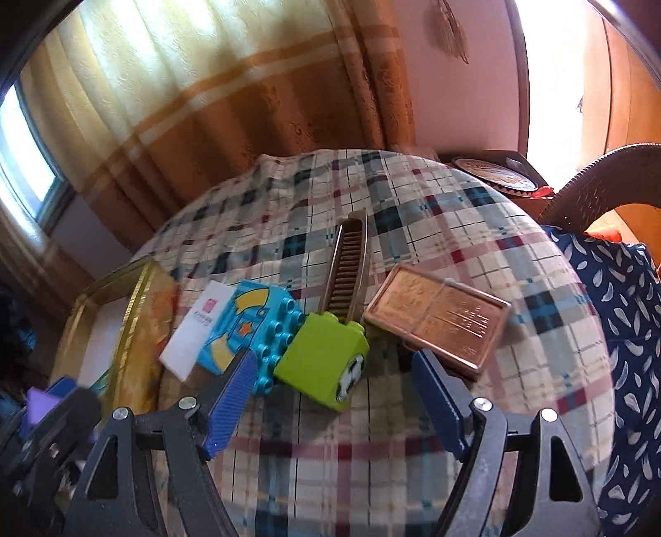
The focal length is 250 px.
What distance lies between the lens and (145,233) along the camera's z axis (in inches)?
23.68

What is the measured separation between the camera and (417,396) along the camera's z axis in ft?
0.38

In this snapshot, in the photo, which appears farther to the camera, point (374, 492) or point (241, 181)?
point (241, 181)

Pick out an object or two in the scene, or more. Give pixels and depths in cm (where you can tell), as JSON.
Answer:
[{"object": "white box", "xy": [196, 331], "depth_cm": 15.5}, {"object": "brown comb", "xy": [347, 269], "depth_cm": 16.2}, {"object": "green brick", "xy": [326, 359], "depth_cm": 11.2}, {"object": "copper case", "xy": [438, 318], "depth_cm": 11.9}, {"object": "blue patterned cushion", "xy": [628, 331]}, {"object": "blue studded brick", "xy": [256, 331], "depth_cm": 13.4}]

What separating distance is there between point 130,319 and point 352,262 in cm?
18.0

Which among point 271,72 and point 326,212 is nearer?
point 326,212

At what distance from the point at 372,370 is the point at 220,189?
0.33 metres

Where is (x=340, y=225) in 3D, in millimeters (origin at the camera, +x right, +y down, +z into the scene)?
(5, -45, 188)

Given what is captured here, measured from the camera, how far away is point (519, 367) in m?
0.10

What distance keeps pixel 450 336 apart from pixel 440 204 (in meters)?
0.11

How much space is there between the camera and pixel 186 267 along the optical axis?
0.818 feet

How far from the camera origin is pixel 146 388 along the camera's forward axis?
15.0 centimetres

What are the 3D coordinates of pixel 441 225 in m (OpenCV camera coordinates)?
(0.078, -0.043, 0.168)

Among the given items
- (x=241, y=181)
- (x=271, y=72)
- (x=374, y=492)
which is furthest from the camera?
(x=271, y=72)

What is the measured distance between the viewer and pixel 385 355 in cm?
13.5

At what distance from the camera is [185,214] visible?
32.6cm

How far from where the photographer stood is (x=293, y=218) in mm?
235

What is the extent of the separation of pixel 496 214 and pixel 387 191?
0.314ft
